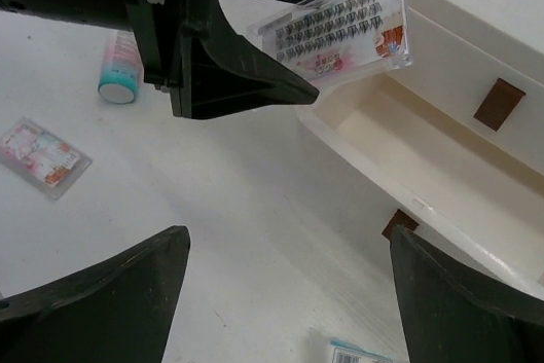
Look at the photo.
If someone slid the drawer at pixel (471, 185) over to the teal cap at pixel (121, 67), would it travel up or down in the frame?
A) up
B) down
A)
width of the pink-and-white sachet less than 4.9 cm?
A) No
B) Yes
A)
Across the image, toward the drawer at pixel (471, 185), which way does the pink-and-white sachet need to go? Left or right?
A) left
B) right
B)
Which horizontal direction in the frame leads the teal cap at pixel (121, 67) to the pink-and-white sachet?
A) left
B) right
A)
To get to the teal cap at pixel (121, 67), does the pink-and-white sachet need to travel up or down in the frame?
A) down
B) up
B)
